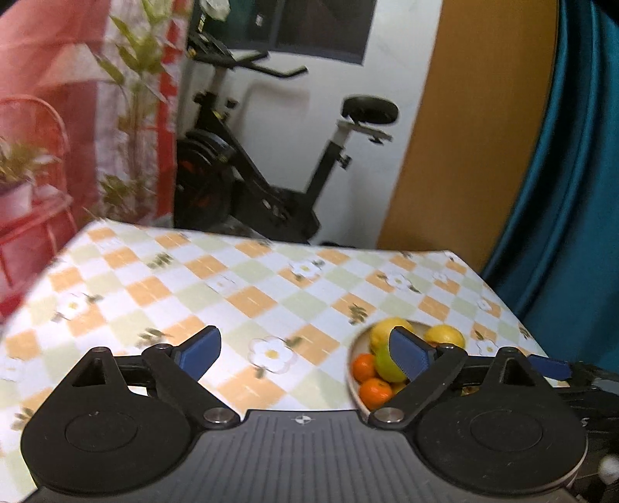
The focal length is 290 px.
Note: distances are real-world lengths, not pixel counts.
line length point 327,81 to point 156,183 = 86 cm
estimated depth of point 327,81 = 112 cm
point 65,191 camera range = 64 cm
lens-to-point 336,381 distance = 33 cm
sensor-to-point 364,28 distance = 100 cm
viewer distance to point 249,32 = 121 cm
